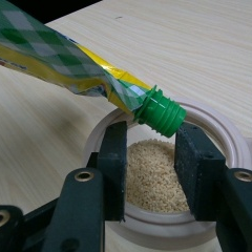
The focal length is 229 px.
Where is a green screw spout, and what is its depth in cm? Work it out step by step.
Position in the image: (163, 113)
Endpoints: (142, 101), (180, 127)
Size in the image = √((180 - 142)² + (127 - 101)²) = 46 px
Physical size ≈ 1.9 cm
Distance = focal length × physical size / size in the image = 229 × 1.9 / 46 = 9.5 cm
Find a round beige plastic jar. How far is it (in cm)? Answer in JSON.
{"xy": [230, 142], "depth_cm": 10.8}
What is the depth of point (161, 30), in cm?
39.7
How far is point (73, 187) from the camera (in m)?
0.065
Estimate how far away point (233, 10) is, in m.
0.423
